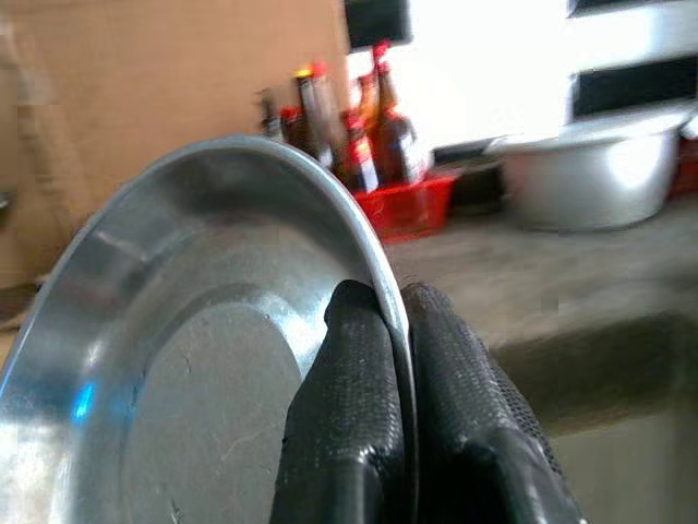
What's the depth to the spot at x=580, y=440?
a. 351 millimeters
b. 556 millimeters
a. 351 millimeters

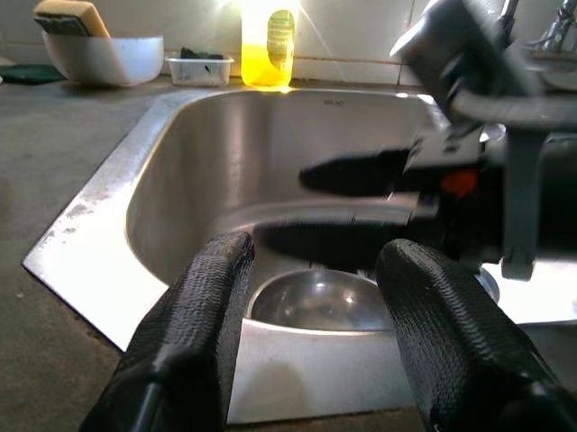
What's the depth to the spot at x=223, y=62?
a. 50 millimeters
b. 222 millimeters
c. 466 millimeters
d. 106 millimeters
c. 466 millimeters

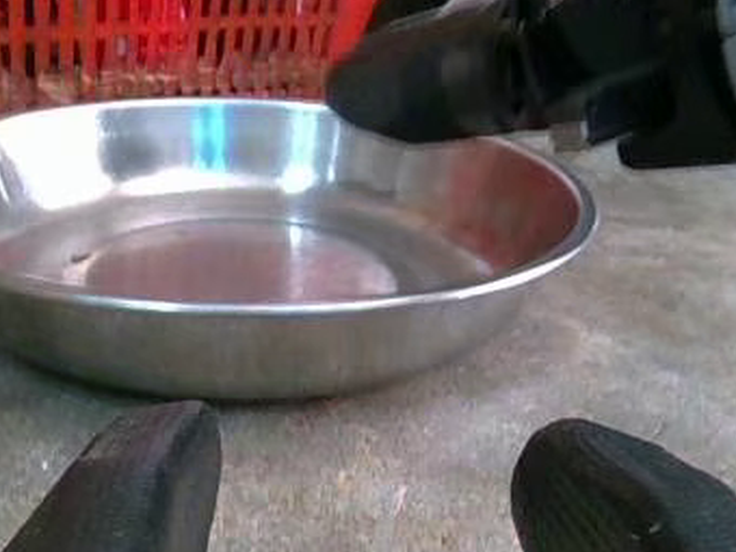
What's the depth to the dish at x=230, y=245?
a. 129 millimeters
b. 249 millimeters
b. 249 millimeters

